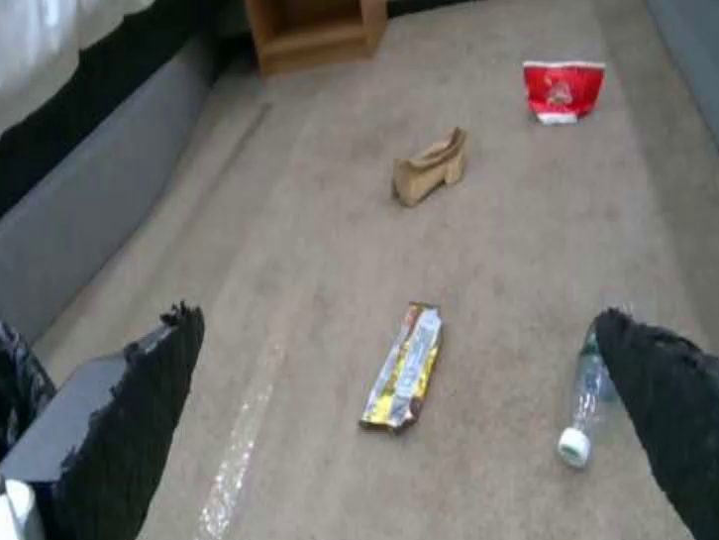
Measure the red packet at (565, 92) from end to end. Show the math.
Actual span ≈ 14.3 cm
Opposite edges: (527, 92), (598, 92)
Apparent span = 598 − 527 = 71 px
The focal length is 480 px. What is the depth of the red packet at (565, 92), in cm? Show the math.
Depth = focal length × actual span ÷ apparent span = 480 × 14.3 ÷ 71 = 96.7 cm
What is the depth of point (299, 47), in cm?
159.8
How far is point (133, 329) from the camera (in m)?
0.904
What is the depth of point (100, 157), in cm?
104.8
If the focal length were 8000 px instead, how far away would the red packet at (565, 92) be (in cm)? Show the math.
Depth = focal length × actual span ÷ apparent span = 8000 × 14.3 ÷ 71 = 1611.3 cm
